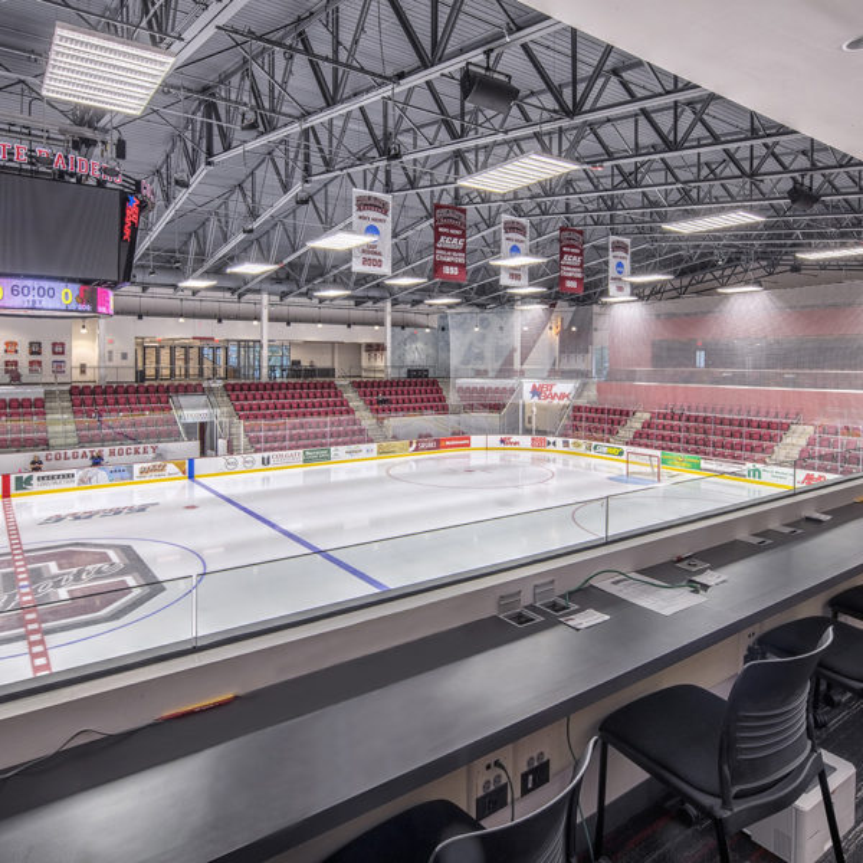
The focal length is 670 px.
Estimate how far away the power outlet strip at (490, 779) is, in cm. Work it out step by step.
Endpoints: (510, 745), (480, 821)
Physical size ≈ 31.6 cm
Apparent size = √((510 − 480)² + (821 − 745)²) = 82 px
Distance from the camera = focal length × physical size / apparent size = 670 × 31.6 / 82 = 258.2 cm
